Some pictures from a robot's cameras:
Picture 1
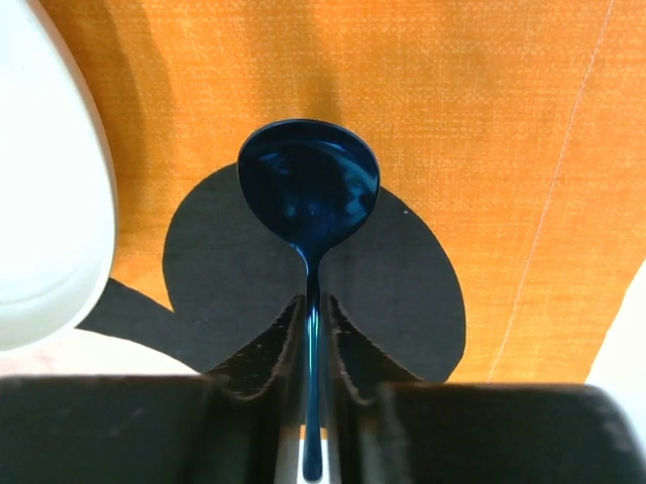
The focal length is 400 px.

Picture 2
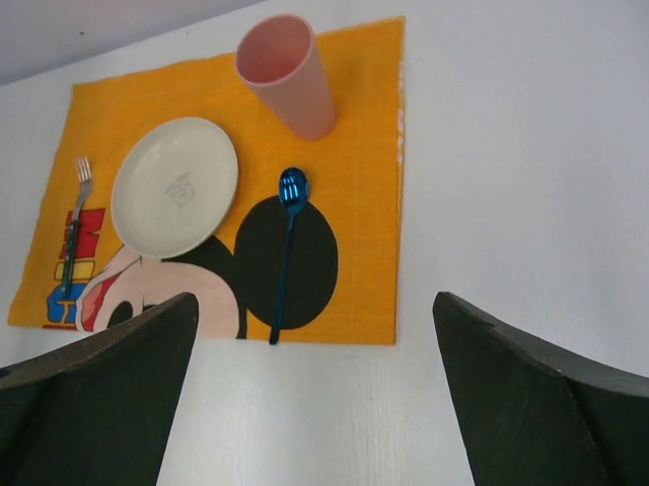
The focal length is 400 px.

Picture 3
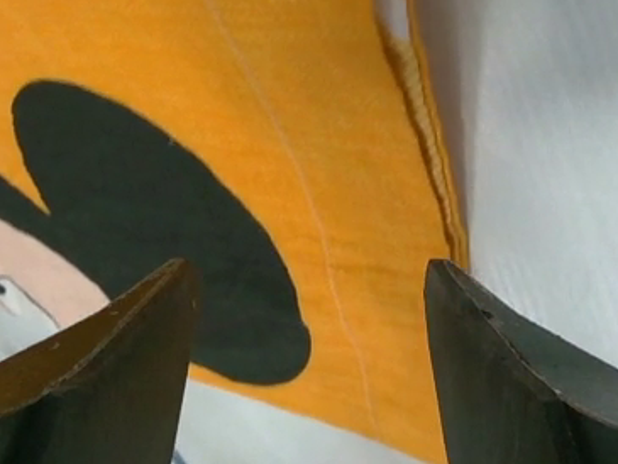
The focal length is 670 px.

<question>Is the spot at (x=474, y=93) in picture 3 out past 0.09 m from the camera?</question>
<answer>yes</answer>
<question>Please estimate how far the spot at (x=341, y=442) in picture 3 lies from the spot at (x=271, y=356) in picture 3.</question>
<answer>0.063 m</answer>
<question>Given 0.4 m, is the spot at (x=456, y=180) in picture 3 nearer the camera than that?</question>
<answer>yes</answer>
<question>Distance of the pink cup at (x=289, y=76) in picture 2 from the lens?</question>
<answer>0.383 m</answer>
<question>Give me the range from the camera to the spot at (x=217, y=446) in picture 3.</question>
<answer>0.415 m</answer>
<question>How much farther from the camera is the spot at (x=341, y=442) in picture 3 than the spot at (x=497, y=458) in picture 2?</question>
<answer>0.227 m</answer>
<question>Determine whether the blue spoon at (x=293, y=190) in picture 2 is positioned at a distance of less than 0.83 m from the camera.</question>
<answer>yes</answer>
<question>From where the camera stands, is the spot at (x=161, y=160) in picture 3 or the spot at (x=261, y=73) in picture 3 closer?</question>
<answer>the spot at (x=261, y=73) in picture 3</answer>
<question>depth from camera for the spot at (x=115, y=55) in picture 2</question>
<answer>0.679 m</answer>
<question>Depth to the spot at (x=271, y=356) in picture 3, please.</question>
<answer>0.296 m</answer>
